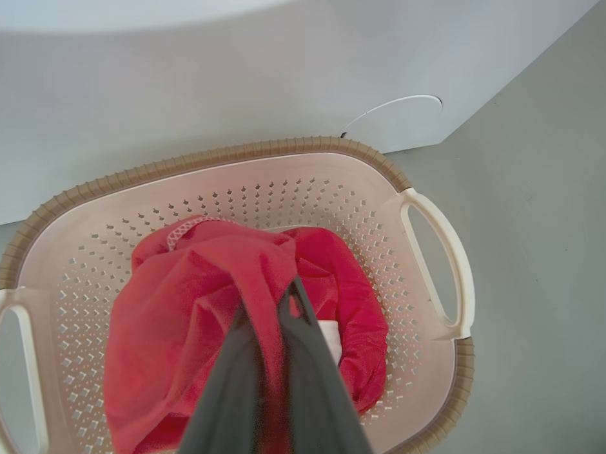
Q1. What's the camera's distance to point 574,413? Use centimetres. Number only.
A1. 34.9

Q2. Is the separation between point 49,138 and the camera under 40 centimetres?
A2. Yes.

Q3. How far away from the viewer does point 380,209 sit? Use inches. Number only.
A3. 9.7

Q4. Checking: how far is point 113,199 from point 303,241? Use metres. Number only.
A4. 0.146

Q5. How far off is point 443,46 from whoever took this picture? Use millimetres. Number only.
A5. 215

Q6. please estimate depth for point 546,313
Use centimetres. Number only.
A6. 37.2

